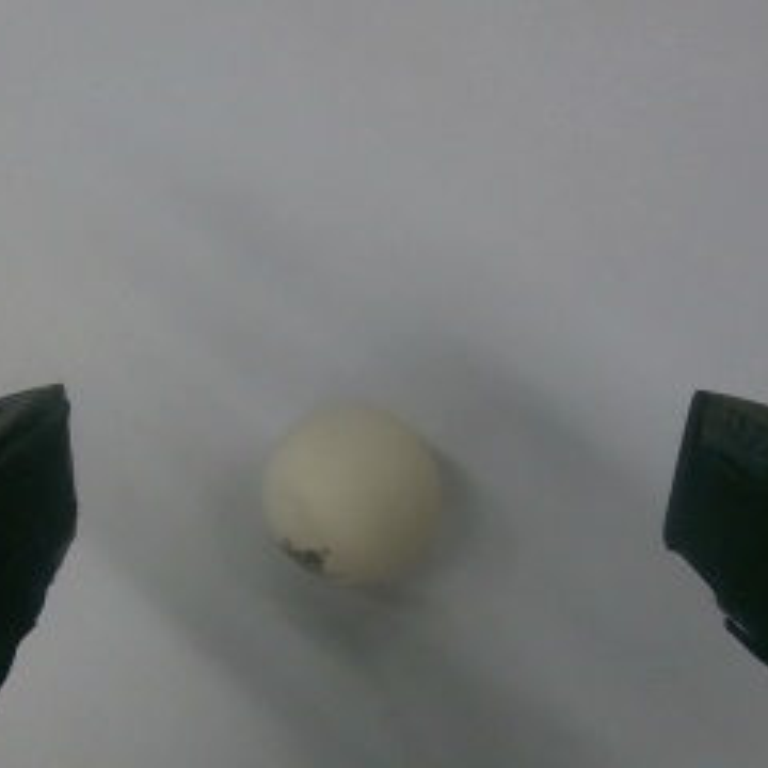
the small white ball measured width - 3.9 cm
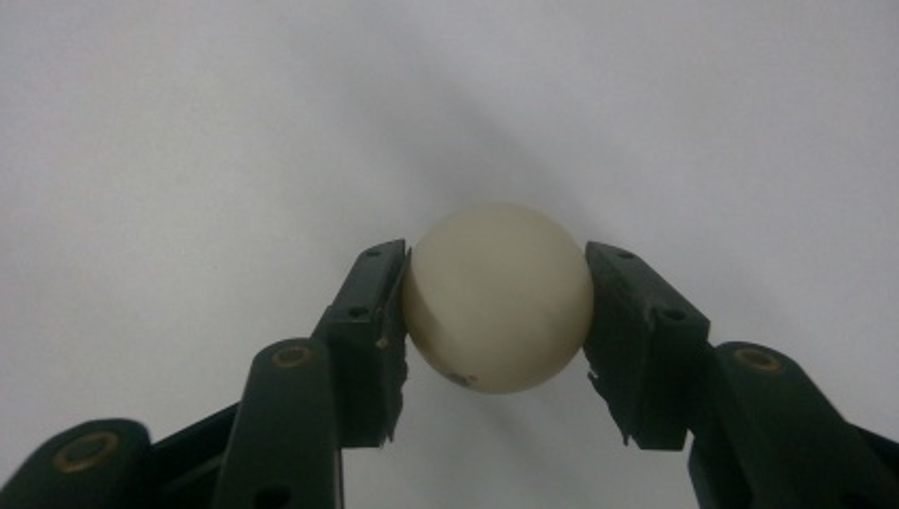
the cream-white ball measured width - 3.7 cm
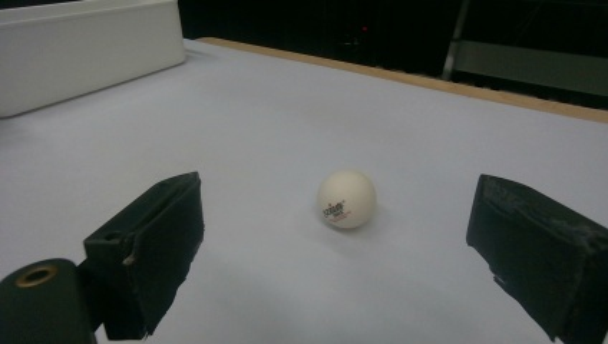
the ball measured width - 3.8 cm
